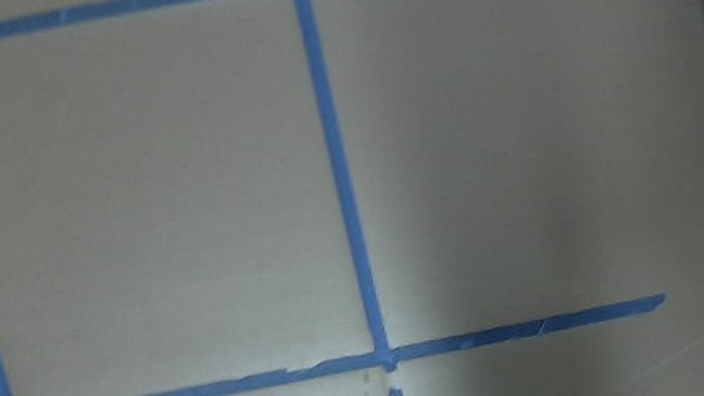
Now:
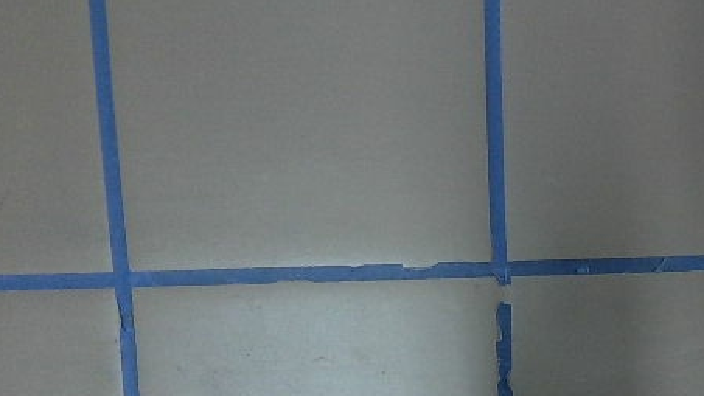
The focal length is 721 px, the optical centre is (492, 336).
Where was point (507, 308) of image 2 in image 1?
[398, 393]
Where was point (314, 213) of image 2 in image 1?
[190, 333]
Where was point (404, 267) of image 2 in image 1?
[289, 371]
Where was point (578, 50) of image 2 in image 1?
[422, 130]
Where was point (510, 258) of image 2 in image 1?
[392, 345]
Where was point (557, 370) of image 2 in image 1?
out of view
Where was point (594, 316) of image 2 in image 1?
[485, 386]
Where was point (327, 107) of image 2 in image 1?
[182, 229]
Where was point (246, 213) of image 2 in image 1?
[123, 345]
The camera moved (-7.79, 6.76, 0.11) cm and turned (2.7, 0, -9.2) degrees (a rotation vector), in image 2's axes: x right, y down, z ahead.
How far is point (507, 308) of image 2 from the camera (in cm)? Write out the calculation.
Same point in image 1: (398, 393)
Lens distortion: small
With the camera's turn undone = (398, 393) rotated by (-2.7, 0, 9.2) degrees = (387, 411)
Shift in x = 387 - 507 = -120 px
Pixels from centre = 387 - 492 = -105 px
Depth = (focal length * move right - pixels from centre * move ahead) / shift = (721 * (-7.79) - (-105) * 0.11) / (-120) = (-5616.59 - (-11.55)) / (-120) = -5605.04 / (-120) = 46.7 cm
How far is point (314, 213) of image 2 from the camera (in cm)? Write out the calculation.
Same point in image 1: (190, 333)
Lens distortion: small
With the camera's turn undone = (190, 333) rotated by (-2.7, 0, 9.2) degrees = (192, 319)
Shift in x = 192 - 314 = -122 px
Pixels from centre = 192 - 492 = -300 px
Depth = (focal length * move right - pixels from centre * move ahead) / shift = (721 * (-7.79) - (-300) * 0.11) / (-122) = (-5616.59 - (-33)) / (-122) = -5583.59 / (-122) = 45.8 cm
